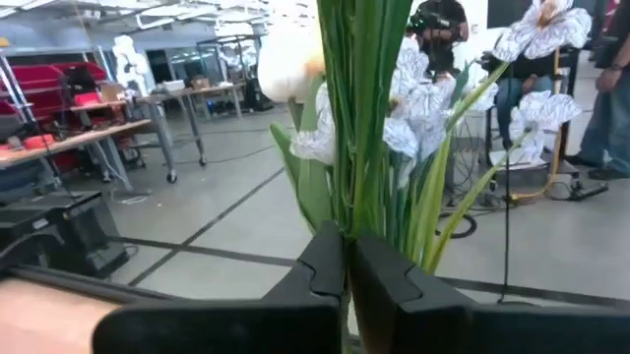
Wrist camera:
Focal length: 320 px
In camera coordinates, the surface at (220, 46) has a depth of 460 centimetres.
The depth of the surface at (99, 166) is 395 centimetres.
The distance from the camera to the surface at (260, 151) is 435 centimetres.
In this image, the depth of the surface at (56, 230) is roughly 188 centimetres.
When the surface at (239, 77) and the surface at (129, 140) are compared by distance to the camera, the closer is the surface at (129, 140).
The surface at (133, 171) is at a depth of 438 centimetres.
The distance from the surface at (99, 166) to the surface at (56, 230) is 241 centimetres.
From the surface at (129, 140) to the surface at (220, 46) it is 182 centimetres.
